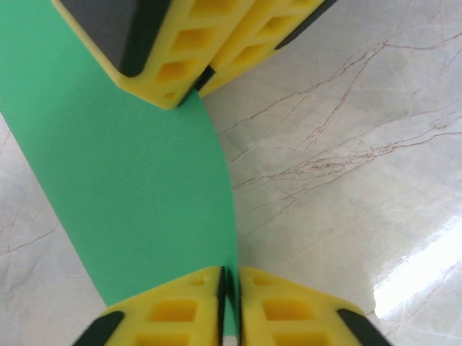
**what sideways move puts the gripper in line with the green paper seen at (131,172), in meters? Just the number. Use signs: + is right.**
-0.041

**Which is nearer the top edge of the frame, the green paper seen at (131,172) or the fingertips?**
the green paper seen at (131,172)

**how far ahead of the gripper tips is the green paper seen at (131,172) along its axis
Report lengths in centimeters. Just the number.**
4.0

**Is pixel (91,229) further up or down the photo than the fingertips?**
up

